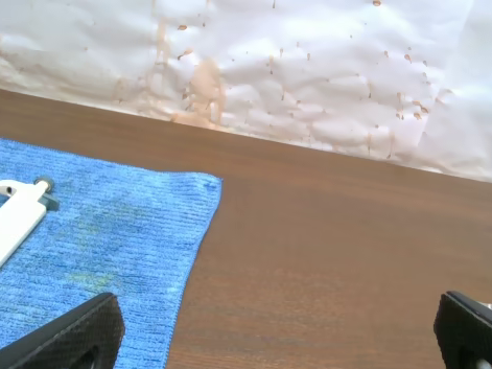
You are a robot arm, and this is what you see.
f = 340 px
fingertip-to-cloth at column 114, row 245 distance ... 0.276 m
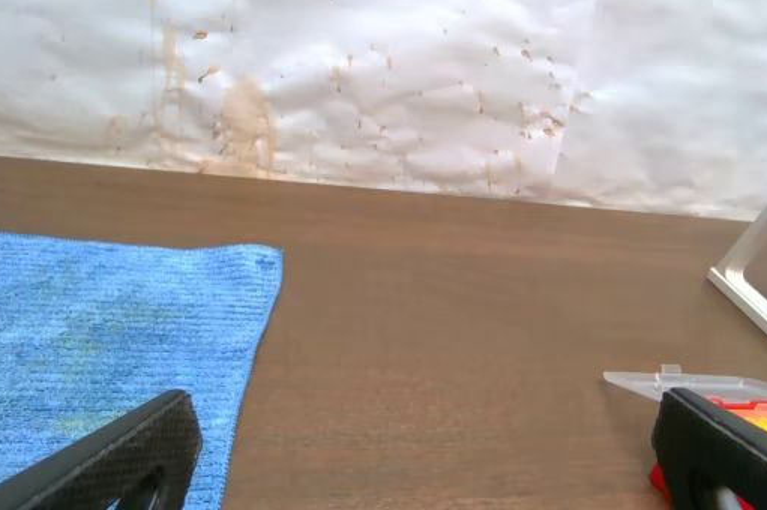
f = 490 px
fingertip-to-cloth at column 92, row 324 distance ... 0.336 m
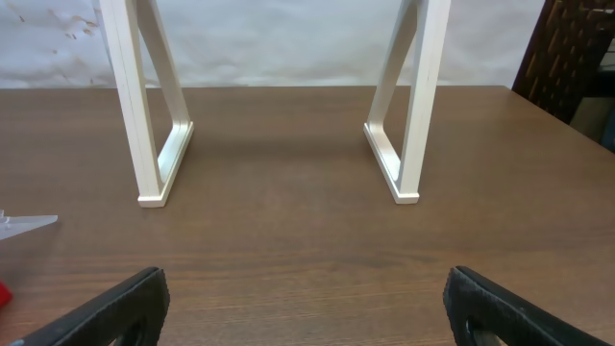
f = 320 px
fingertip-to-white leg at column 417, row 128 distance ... 0.273 m
